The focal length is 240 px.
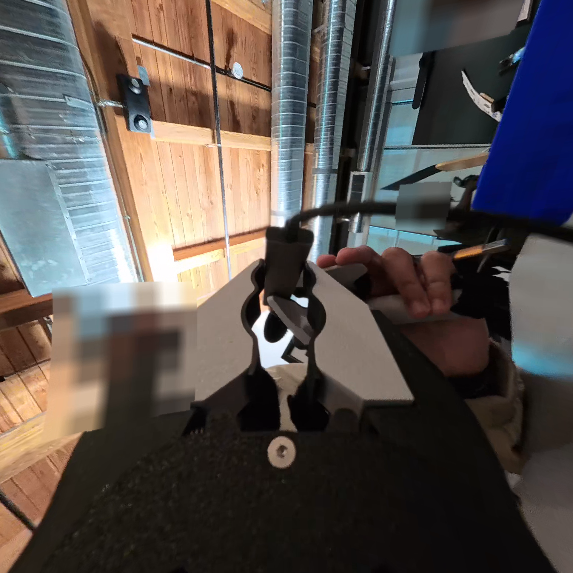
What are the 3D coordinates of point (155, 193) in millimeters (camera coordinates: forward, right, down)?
(1959, -1066, -757)

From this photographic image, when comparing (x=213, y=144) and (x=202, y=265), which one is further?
(x=202, y=265)

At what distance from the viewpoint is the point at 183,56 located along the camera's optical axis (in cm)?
223.6

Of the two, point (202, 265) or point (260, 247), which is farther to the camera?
point (260, 247)

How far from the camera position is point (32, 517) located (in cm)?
227.8

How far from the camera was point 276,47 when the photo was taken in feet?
8.250

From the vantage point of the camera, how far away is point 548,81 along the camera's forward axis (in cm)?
17.9

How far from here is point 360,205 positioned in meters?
0.105

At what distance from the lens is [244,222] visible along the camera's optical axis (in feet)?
11.500

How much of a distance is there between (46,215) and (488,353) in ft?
6.154

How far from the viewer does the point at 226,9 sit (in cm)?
241.3

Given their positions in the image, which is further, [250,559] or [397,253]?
[397,253]

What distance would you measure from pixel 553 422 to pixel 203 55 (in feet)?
11.310

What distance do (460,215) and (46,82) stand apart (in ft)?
6.178

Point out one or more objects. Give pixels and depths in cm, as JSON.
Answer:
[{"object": "dark grey hub", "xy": [285, 263], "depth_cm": 13.1}]

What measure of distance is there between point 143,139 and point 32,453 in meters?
2.771

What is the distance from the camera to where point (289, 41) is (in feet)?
8.017

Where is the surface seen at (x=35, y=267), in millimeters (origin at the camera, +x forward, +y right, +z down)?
(1321, -1381, -102)
